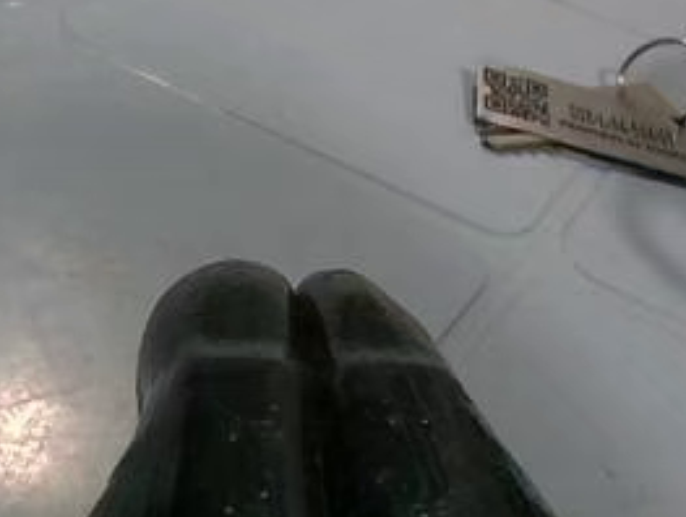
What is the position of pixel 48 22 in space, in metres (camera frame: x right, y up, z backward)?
(-0.061, 0.049, -0.211)

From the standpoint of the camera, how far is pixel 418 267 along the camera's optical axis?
18.6cm

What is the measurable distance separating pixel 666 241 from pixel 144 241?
0.343 feet

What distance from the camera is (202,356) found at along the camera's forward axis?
0.077 metres

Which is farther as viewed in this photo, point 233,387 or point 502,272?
point 502,272

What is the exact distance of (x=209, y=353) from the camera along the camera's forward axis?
77 mm

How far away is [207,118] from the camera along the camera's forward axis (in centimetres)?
20.1

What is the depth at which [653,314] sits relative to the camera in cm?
19.6

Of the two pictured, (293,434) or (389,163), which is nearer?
(293,434)

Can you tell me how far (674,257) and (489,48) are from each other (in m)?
0.071

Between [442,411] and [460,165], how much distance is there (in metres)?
0.143

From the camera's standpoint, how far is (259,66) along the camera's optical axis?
8.68 inches

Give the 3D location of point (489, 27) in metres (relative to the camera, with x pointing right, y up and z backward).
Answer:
(0.035, 0.056, -0.262)

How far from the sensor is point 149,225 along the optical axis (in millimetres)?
173

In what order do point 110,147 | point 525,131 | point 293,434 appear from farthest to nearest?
point 525,131 → point 110,147 → point 293,434

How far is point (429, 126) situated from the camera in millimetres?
221

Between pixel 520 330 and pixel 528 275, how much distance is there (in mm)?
15

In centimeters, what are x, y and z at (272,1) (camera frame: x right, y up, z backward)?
(-1.6, 6.0, -24.4)

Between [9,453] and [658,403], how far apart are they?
4.09 inches

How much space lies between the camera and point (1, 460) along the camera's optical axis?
131 millimetres

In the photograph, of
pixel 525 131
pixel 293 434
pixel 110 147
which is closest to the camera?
pixel 293 434
